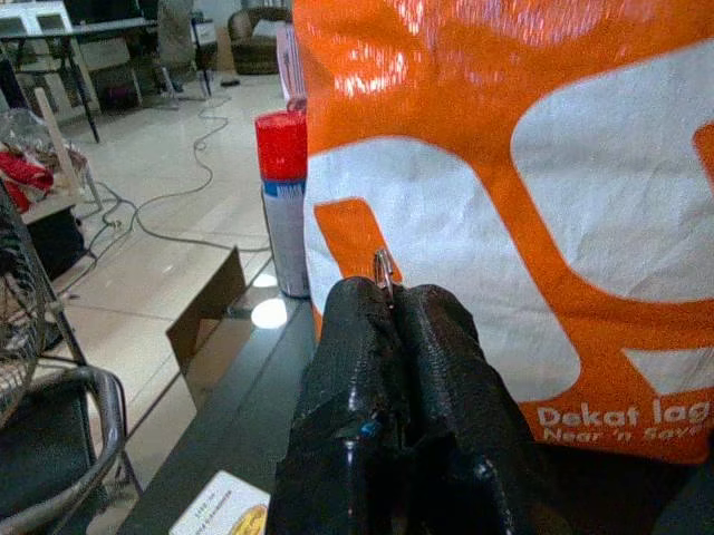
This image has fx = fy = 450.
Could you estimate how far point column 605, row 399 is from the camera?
I'd say 23.5 centimeters.

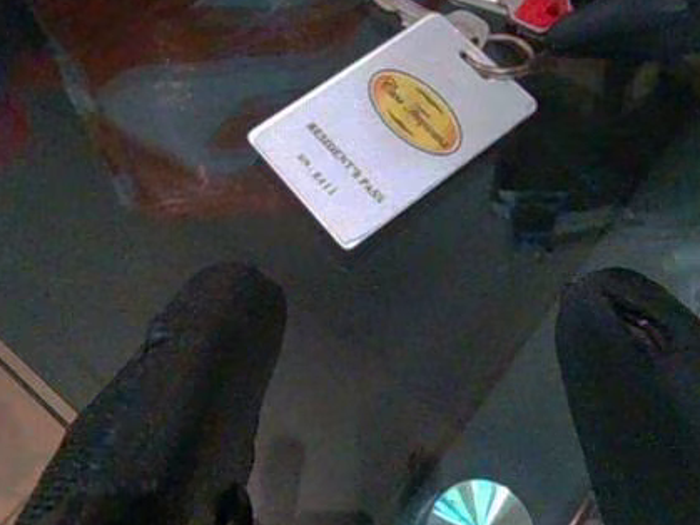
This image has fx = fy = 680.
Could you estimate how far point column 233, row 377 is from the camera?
I'd say 8.0 centimeters.

